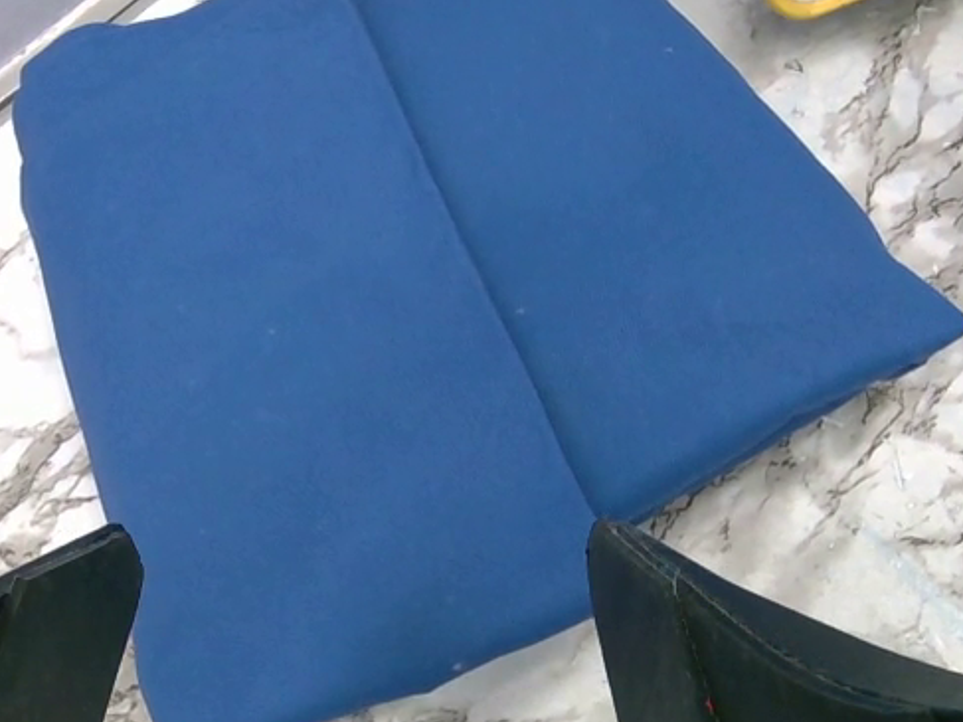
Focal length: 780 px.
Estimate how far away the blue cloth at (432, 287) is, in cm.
28.0
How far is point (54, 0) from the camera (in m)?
0.450
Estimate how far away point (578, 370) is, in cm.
25.2
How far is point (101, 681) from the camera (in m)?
0.130
